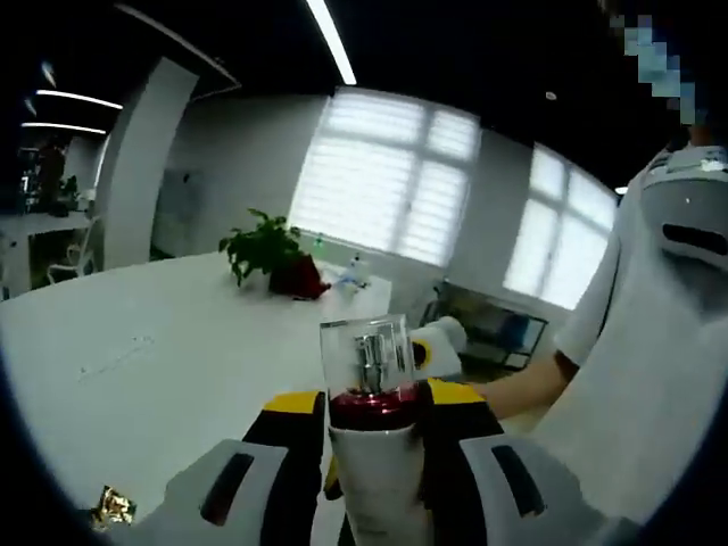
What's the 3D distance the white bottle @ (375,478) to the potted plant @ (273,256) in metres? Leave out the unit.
0.97
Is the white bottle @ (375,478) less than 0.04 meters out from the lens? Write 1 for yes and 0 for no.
0
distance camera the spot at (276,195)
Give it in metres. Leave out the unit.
2.47
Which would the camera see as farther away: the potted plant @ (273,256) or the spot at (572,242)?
spot at (572,242)
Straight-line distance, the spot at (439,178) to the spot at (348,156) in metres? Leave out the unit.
1.00
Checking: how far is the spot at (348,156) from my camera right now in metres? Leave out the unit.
2.40
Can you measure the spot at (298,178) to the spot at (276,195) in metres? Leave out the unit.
0.31
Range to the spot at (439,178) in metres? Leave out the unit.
2.35
